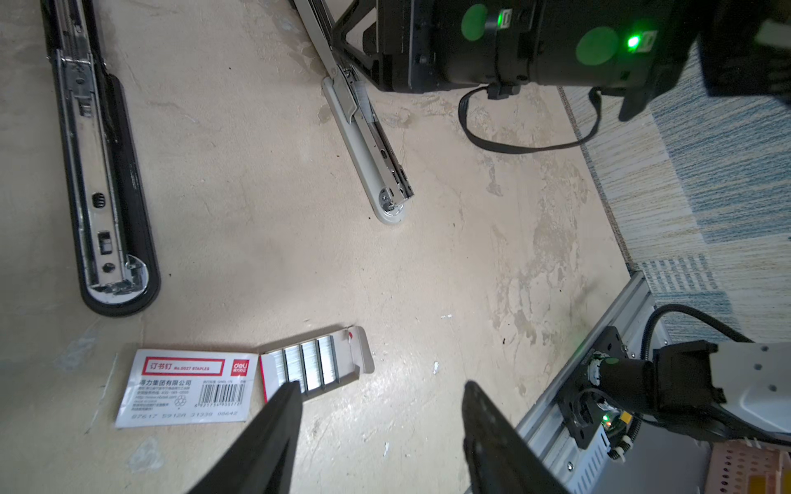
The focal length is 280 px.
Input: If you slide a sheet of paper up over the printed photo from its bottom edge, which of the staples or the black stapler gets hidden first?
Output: the staples
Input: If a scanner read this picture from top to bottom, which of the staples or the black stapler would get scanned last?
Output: the staples
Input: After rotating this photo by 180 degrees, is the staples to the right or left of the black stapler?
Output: left
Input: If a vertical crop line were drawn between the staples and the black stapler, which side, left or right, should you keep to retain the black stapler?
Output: left
